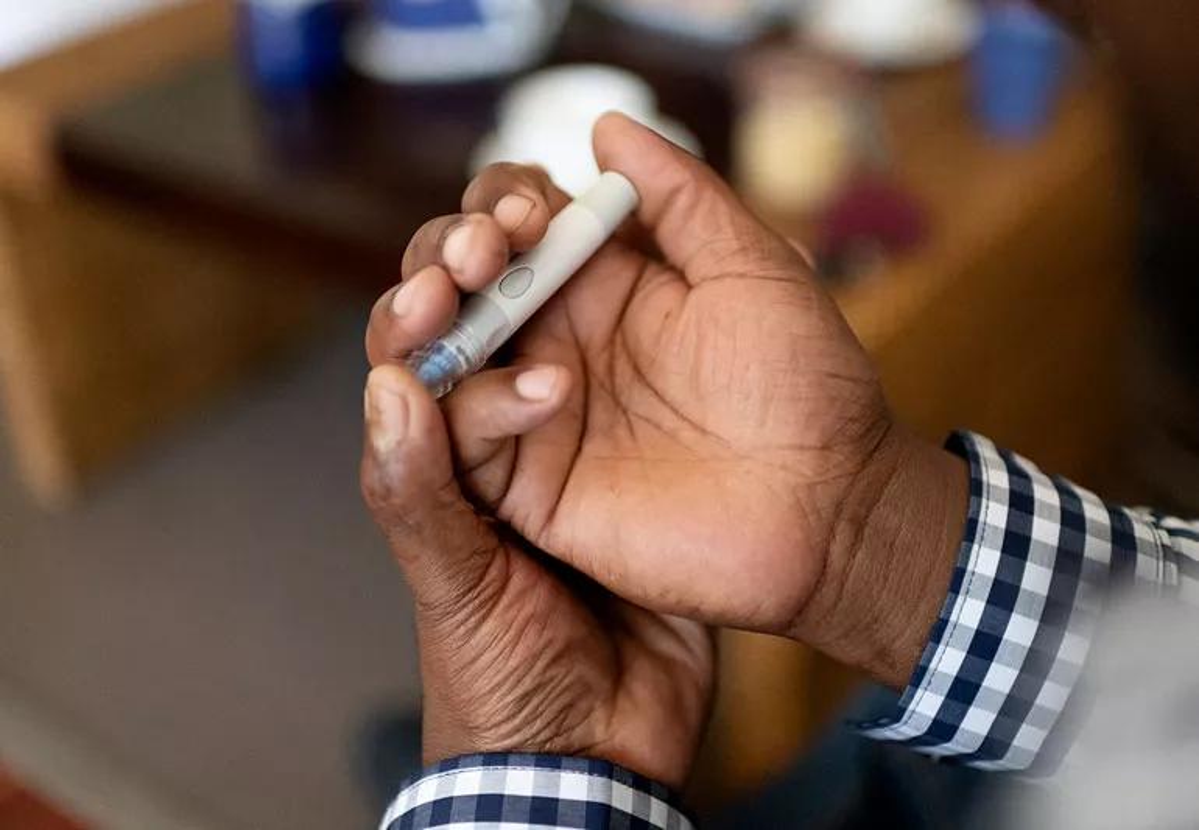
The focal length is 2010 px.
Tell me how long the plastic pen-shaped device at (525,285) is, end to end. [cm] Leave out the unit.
9.3
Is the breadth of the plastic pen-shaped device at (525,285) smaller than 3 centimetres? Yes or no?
yes
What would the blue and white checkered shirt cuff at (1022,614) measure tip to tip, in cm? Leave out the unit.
10.0
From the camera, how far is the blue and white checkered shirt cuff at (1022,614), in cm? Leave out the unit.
67.0
